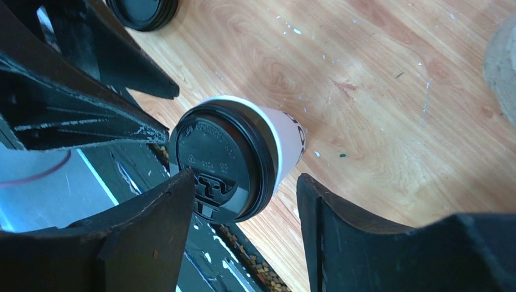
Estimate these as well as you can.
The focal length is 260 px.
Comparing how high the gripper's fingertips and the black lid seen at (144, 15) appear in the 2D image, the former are lower.
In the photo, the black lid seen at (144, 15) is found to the left of the gripper.
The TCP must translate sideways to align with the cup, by 0.004 meters to the left.
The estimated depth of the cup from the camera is 0.163 meters.
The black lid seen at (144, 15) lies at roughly 0.320 meters from the camera.
